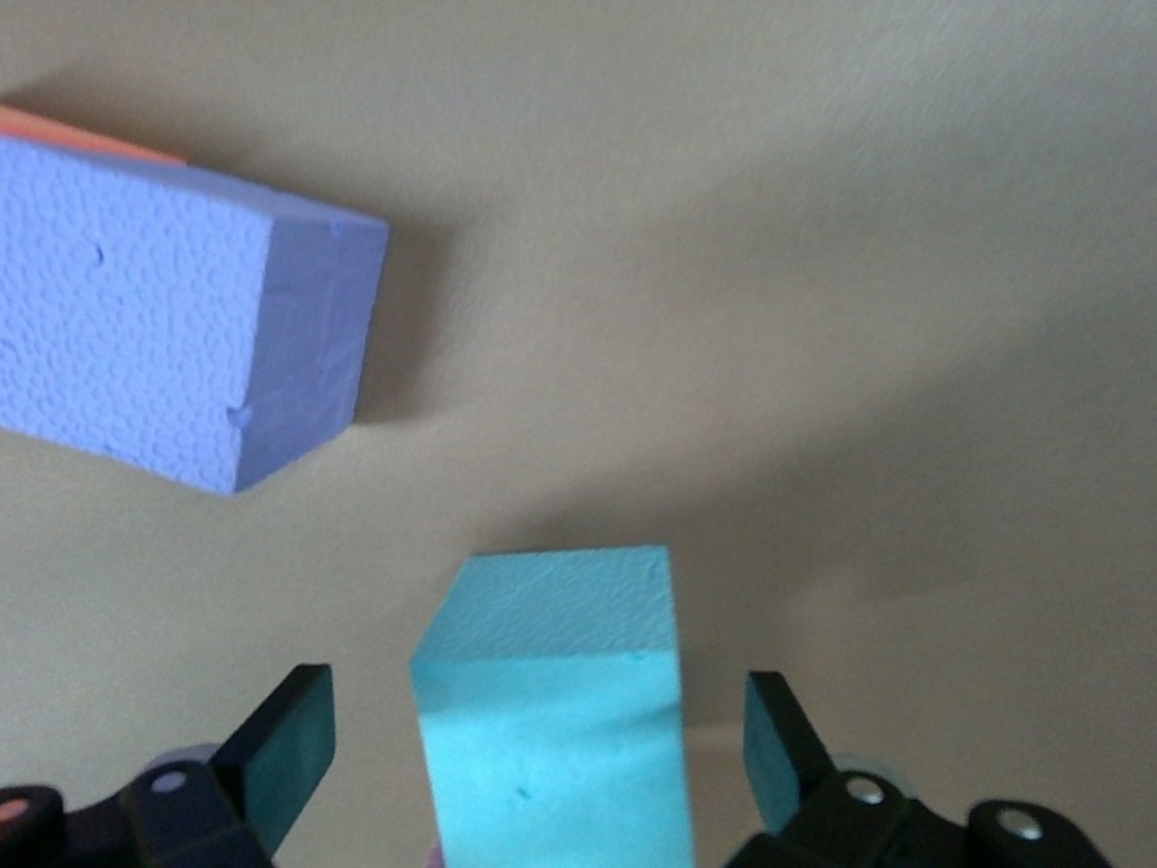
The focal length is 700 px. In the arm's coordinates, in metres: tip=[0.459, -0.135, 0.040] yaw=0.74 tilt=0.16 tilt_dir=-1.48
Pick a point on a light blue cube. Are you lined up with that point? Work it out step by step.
Light blue cube: at (552, 706)
Where the gripper would land: (540, 706)
Error right in the image ≈ 0.005 m
Error up in the image ≈ 0.008 m
Image right, in the arm's axes = (cos(yaw), sin(yaw)) = (cos(0.74), sin(0.74)) = (0.738, 0.674)
Image up, in the arm's axes = (-sin(yaw), cos(yaw)) = (-0.674, 0.738)
Move = error right * image right + error up * image up = 0.005 * (0.738, 0.674) + 0.008 * (-0.674, 0.738) = (-0.002, 0.009) m
Target = tip + move = (0.459, -0.135) + (-0.002, 0.009) = (0.457, -0.126) m
Distance to move = sqrt((-0.002)^2 + 0.009^2) = 0.009 m
Lined up (within 0.02 m)? 0.009 < 0.02, so yes
